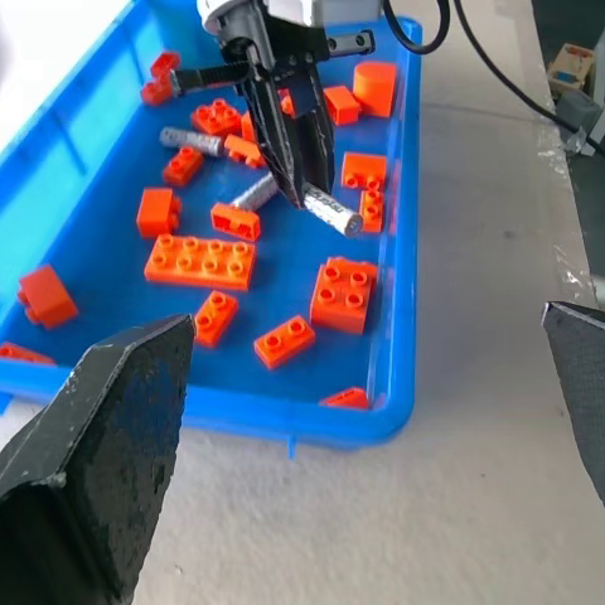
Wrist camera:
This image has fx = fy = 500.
The length of the orange bricks at (x=201, y=260) is about 59 mm.
